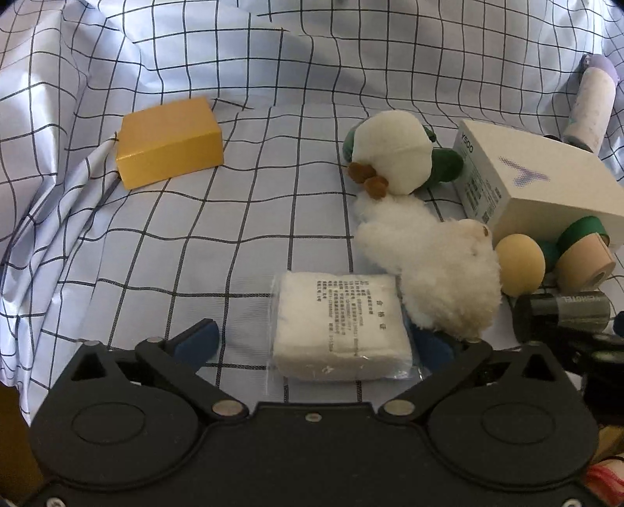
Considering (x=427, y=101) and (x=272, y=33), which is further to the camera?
(x=427, y=101)

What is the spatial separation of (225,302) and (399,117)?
0.149m

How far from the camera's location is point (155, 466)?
0.037 metres

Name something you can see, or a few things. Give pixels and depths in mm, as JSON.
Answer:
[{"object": "fluffy white plush toy", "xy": [433, 269], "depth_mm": 110}, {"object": "blue-checked cloth", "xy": [195, 234], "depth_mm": 173}, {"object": "white-and-green stuffed toy", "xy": [394, 156], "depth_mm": 161}, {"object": "yellow cardboard box", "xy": [170, 142], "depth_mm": 181}, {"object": "stiff white cardboard box", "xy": [546, 183], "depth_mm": 139}]

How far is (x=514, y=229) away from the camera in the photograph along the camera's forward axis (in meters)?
0.146

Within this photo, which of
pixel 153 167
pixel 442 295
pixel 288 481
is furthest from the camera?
pixel 153 167

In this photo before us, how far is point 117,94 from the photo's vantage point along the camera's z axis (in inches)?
8.75

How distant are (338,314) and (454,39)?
352 mm

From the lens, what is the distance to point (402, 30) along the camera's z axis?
24.8cm

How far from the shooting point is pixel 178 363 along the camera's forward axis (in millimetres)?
75

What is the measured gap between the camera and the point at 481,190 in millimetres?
162

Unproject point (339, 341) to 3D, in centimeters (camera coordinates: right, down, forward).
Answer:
(1.0, 3.3, 10.9)

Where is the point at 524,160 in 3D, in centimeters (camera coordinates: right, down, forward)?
(14.2, -6.4, 15.2)

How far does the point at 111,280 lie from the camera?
5.79 inches

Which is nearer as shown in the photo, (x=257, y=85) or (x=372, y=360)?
(x=372, y=360)

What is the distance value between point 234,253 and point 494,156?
0.173 metres

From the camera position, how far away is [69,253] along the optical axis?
0.156 m

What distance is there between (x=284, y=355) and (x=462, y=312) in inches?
2.78
